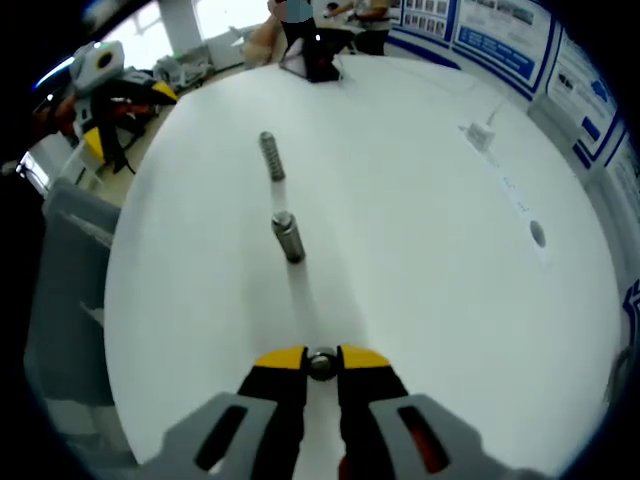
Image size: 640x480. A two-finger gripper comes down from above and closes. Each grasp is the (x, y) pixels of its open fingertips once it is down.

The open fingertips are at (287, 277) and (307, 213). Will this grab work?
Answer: Yes

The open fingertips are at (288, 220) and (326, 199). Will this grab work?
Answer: No

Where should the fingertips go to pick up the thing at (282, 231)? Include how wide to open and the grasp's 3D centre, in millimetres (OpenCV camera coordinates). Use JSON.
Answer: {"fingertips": [[270, 217], [313, 273]], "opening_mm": 58, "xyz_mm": [-24, -4, 149]}

